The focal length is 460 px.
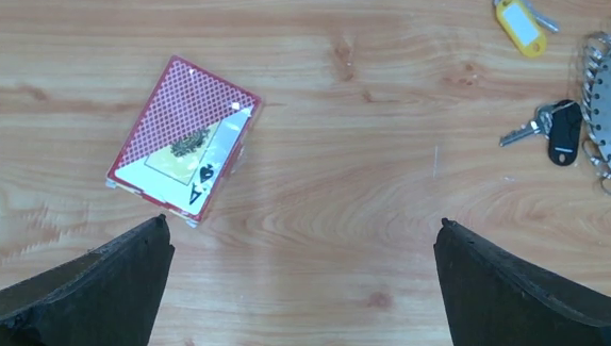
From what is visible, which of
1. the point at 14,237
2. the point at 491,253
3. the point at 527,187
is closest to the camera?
the point at 491,253

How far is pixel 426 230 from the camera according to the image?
321mm

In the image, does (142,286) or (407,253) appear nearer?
(142,286)

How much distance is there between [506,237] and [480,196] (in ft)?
0.113

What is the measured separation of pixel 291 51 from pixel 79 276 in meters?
0.256

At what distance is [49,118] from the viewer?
0.308 meters

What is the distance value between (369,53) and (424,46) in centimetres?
4.0

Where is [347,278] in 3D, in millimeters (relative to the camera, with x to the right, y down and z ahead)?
(29, 72, 315)

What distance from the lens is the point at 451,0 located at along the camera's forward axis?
33.4 cm

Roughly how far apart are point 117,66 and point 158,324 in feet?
0.577

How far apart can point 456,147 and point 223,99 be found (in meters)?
0.165

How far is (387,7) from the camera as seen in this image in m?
0.330

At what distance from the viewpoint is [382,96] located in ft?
1.067

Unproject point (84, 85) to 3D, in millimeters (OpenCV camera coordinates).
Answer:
(-150, -59, 312)

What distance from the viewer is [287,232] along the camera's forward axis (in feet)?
1.031

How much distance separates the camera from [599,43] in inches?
13.36

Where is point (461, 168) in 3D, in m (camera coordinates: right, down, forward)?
(0.111, -0.003, 0.326)

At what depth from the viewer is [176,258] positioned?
30.8cm

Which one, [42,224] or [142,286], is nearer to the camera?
[142,286]

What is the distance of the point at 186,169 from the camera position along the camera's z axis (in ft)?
0.960

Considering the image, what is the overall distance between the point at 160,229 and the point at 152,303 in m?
0.022

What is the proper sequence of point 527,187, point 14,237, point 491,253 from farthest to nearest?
point 527,187 → point 14,237 → point 491,253

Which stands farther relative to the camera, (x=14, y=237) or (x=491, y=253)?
(x=14, y=237)
